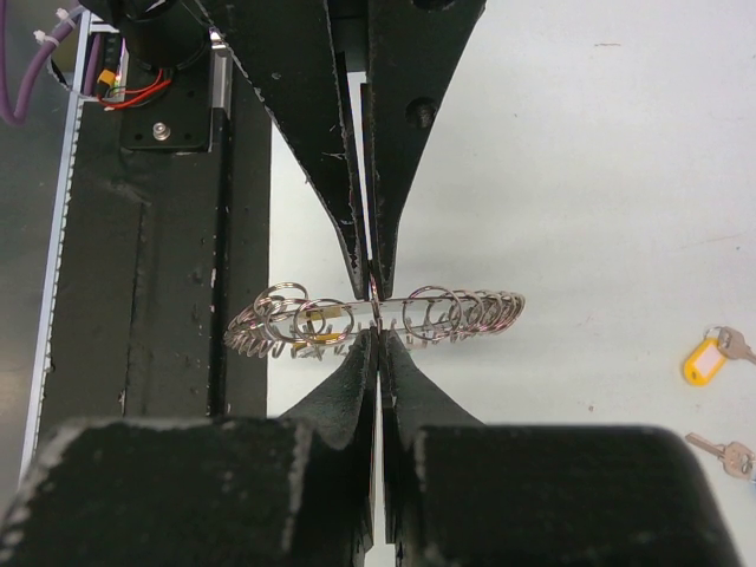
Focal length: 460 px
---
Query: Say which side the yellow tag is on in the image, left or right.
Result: Right.
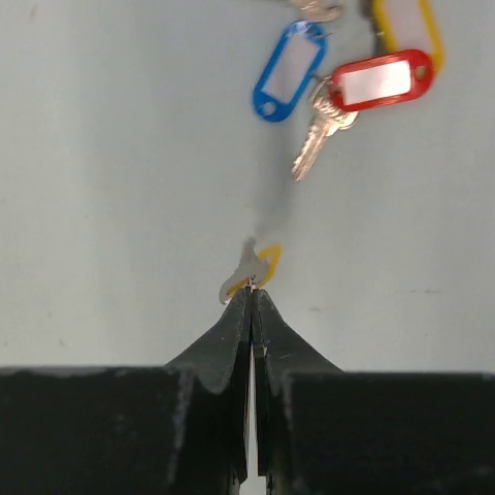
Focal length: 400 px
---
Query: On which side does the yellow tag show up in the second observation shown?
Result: Right.
